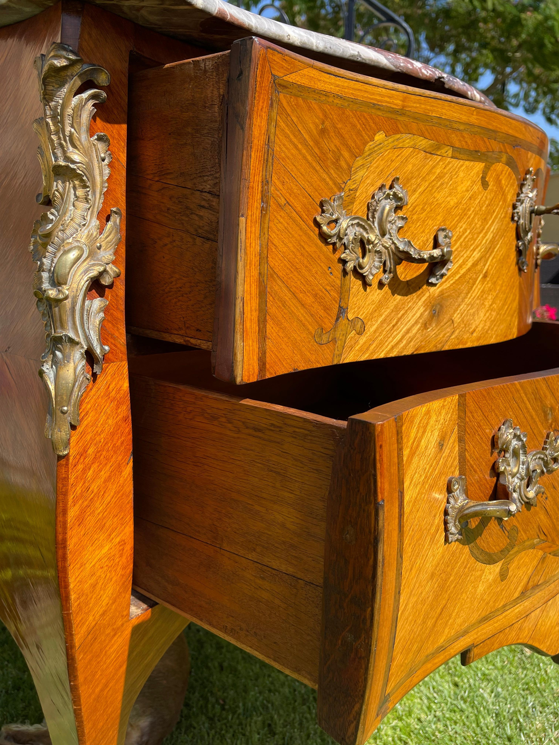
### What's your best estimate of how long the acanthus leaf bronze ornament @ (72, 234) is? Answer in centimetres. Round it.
26 cm.

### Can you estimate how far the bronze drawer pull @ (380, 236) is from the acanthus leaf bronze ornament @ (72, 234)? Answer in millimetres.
217 mm.

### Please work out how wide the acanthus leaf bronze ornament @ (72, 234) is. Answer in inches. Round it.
2 in.

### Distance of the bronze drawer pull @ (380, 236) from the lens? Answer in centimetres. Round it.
67 cm.

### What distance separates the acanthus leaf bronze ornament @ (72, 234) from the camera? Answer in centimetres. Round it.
60 cm.

